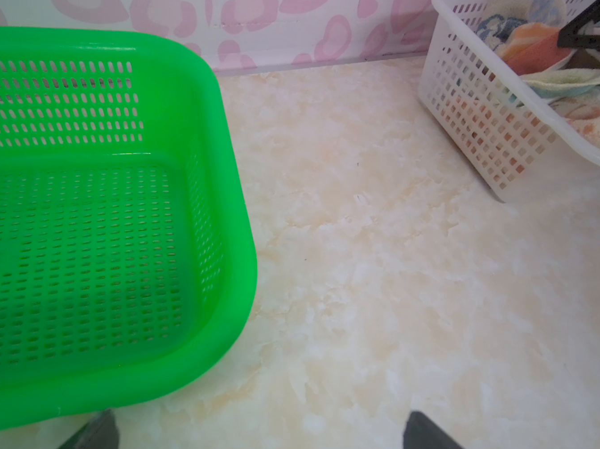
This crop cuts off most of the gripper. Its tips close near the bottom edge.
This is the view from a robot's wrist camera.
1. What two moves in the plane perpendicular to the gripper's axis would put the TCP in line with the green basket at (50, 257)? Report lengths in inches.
In gripper coordinates, pointing the fingers straight at the green basket at (50, 257) calls for a shift of 6.7 in left and 0.9 in down.
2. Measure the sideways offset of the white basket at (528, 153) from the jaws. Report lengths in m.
0.273 m right to line up with the white basket at (528, 153).
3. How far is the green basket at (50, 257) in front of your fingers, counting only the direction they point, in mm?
About 164 mm along the axis.
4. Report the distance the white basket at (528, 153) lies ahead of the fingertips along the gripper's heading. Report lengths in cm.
That'd be 24.5 cm.
